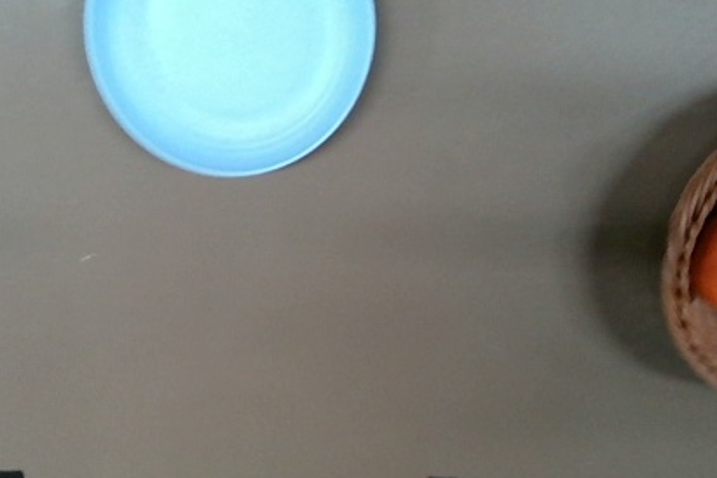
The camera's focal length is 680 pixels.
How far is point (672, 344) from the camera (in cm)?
55.0
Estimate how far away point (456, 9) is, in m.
0.47
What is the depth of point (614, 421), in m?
0.58
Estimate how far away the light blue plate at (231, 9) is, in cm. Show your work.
Real size ≈ 19.9 cm
Opposite edges: (84, 24), (374, 24)
Size in pixels = 374 - 84 = 290 px
Distance from the camera = focal length × real size / size in pixels = 680 × 19.9 / 290 = 46.7 cm
